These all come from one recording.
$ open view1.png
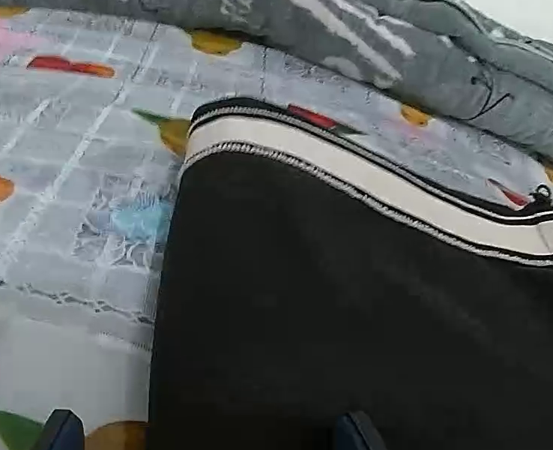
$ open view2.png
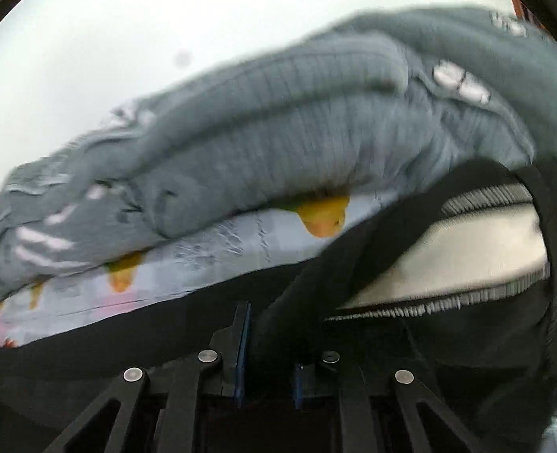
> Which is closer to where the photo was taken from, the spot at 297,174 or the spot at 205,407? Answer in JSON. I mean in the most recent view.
{"estimate": "spot at 205,407"}
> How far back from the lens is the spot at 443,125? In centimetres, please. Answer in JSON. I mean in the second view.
{"estimate_cm": 19.1}
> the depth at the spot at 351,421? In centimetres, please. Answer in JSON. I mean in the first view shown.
{"estimate_cm": 10.8}
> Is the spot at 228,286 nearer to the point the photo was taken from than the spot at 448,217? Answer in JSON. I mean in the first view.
{"estimate": true}
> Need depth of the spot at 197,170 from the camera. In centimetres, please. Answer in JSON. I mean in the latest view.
{"estimate_cm": 19.4}
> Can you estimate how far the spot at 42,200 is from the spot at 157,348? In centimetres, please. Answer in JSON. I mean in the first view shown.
{"estimate_cm": 10.7}
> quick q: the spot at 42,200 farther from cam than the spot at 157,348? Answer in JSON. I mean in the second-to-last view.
{"estimate": true}
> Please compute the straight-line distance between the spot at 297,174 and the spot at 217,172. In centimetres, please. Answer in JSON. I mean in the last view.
{"estimate_cm": 6.6}
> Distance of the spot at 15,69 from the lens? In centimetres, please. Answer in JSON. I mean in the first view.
{"estimate_cm": 33.6}
